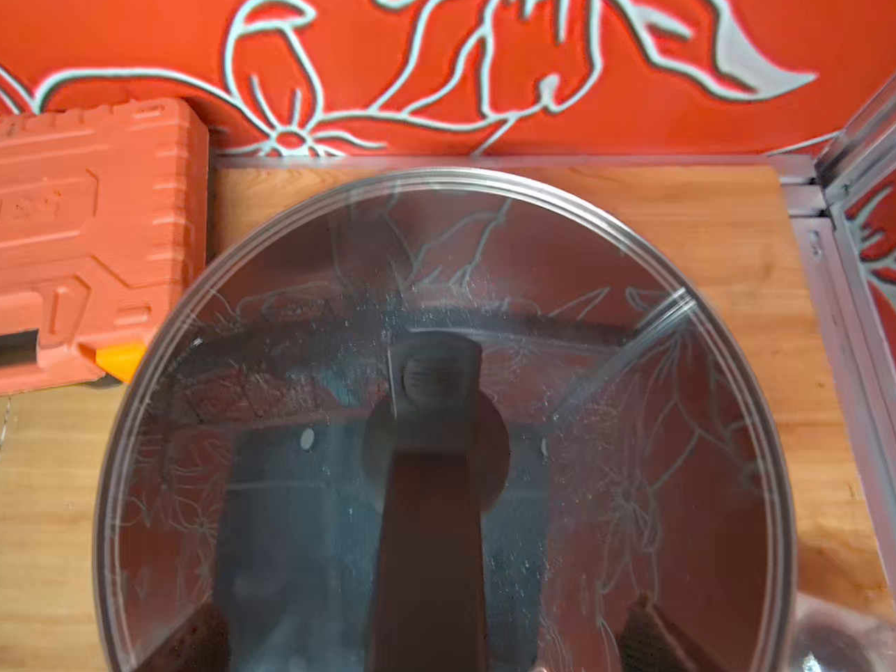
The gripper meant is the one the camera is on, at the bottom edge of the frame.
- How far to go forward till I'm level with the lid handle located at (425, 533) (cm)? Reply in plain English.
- Roughly 4.1 centimeters.
